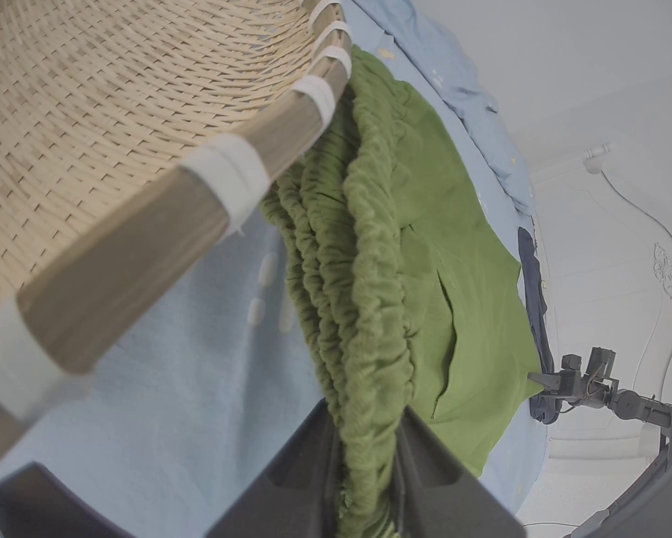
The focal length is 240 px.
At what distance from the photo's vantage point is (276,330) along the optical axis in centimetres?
10.6

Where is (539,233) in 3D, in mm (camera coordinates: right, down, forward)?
(969, -177, 898)

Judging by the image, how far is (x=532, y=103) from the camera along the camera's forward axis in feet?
3.42

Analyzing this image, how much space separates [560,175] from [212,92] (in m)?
1.49

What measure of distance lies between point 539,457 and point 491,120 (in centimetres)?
103.8

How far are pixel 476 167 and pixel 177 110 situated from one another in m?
0.53

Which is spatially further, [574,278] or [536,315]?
[574,278]

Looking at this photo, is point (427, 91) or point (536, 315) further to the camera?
point (536, 315)

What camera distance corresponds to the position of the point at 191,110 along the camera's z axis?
3.32 inches

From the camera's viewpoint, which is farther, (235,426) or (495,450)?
(495,450)

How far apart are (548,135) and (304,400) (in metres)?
1.89

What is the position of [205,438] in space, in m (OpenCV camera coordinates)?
(-0.054, 0.066, 0.076)

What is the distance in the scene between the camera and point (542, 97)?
3.210ft

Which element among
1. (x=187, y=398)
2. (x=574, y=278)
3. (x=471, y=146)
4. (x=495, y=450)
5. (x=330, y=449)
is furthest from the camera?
(x=574, y=278)

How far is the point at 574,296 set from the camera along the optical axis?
0.68m

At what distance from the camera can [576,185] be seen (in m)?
0.78

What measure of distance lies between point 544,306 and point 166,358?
32.71 inches

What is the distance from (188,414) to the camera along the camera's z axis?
2.99 inches

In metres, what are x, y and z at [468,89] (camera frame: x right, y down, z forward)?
(0.301, -0.429, 0.428)

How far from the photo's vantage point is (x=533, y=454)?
413 mm

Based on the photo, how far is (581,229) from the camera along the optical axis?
72.6 centimetres

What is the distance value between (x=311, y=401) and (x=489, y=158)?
0.70 meters

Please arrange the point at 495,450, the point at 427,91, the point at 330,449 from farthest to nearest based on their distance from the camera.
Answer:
1. the point at 427,91
2. the point at 495,450
3. the point at 330,449
